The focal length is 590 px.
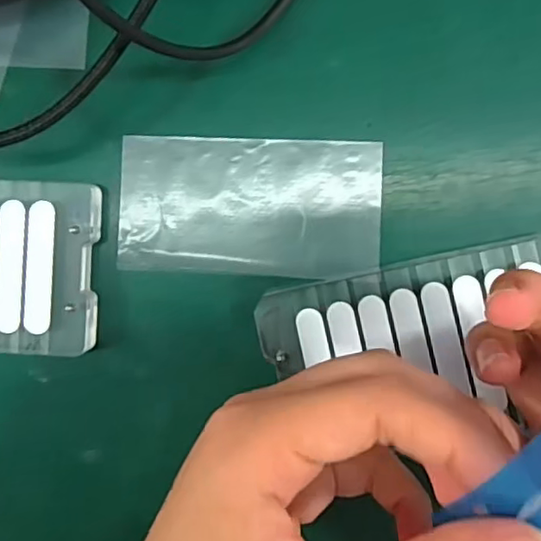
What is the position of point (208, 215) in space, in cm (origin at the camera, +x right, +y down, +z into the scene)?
(-2.6, -2.4, 24.0)

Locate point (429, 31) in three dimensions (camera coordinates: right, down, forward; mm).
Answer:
(62, -95, 226)

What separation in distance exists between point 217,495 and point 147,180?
0.133 metres

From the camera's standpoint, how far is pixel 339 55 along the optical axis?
23.0 centimetres

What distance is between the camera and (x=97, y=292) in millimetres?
244

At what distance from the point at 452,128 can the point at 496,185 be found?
0.092 ft

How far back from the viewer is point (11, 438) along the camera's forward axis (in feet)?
0.808

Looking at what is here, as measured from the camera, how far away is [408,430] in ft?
0.484

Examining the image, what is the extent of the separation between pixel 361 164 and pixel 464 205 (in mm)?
44

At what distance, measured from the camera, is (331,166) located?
23.7cm

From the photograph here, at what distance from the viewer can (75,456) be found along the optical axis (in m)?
0.246

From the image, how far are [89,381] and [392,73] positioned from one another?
0.569 ft

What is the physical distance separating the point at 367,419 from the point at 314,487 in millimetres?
56

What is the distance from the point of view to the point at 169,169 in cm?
23.9

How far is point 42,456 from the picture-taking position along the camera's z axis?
0.811ft

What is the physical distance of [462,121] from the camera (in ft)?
0.763

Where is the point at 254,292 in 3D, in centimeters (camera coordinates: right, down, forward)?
(-0.6, 0.7, 24.1)

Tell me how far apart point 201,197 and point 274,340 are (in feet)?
0.211
